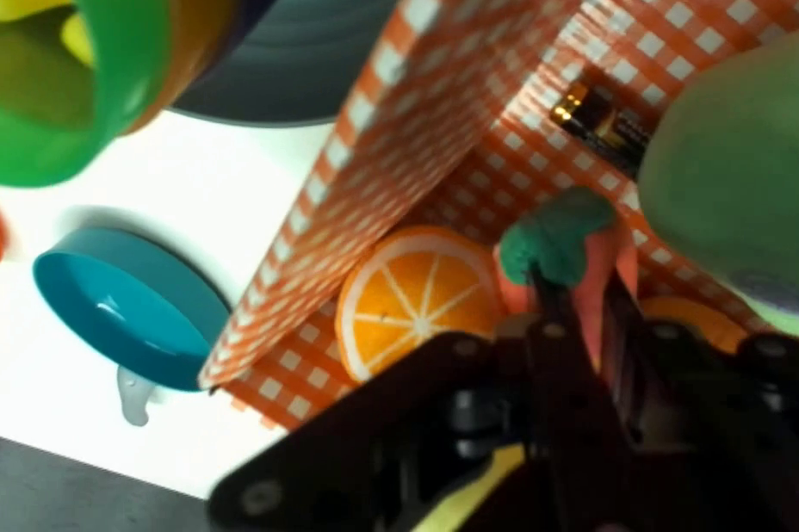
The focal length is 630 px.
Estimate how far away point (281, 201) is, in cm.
27.2
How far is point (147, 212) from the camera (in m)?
0.310
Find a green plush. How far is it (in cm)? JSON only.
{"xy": [797, 169], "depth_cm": 13.1}
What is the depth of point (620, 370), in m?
0.138
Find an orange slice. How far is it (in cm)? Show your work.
Pixel: (418, 292)
Edge pixels: (335, 321), (492, 267)
Apparent span = √((492 − 335)² + (321 − 267)²) = 166 px
Real span ≈ 4.8 cm
Depth = focal length × real span / apparent span = 630 × 4.8 / 166 = 18.2 cm
